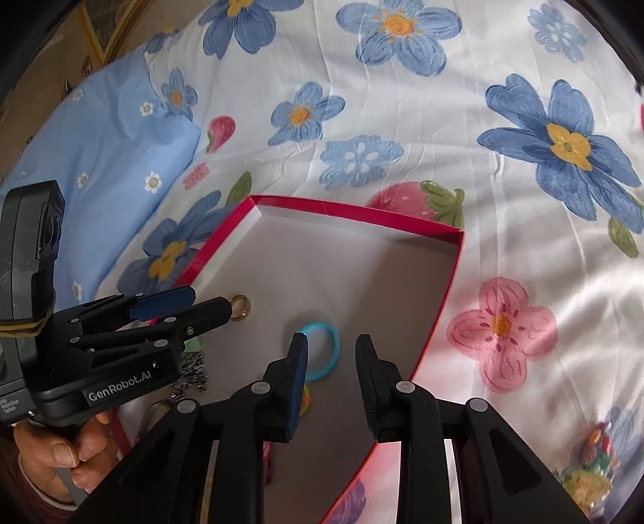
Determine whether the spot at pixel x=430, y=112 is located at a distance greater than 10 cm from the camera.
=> Yes
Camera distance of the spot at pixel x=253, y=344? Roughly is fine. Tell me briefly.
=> About 17 cm from the camera.
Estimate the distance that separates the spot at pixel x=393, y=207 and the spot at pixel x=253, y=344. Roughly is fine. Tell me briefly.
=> Approximately 18 cm.
